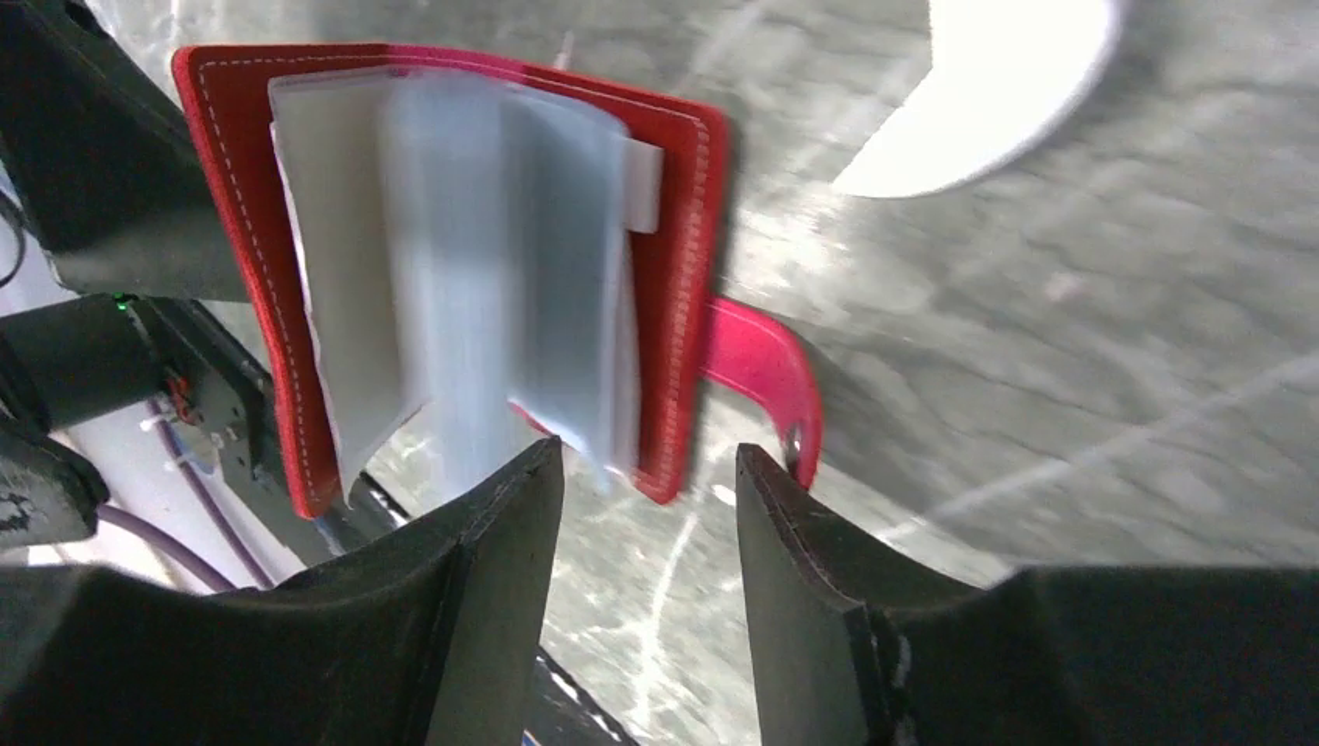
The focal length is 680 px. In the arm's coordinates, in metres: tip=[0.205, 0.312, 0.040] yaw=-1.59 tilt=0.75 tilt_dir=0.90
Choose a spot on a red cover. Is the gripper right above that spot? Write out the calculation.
Red cover: at (221, 73)
Spot straight below the gripper: (715, 406)
Offset right in the image: about -0.072 m
Offset up in the image: about 0.078 m
Image right, in the arm's axes = (cos(yaw), sin(yaw)) = (cos(-1.59), sin(-1.59)) = (-0.019, -1.000)
Image up, in the arm's axes = (-sin(yaw), cos(yaw)) = (1.000, -0.019)
Move = offset right * image right + offset up * image up = -0.072 * (-0.019, -1.000) + 0.078 * (1.000, -0.019) = (0.079, 0.071) m
Target = tip + move = (0.205, 0.312) + (0.079, 0.071) = (0.284, 0.383) m
Length of the move = sqrt(0.079^2 + 0.071^2) = 0.106 m
Lined up (within 0.02 m)? 0.106 >= 0.02, so no
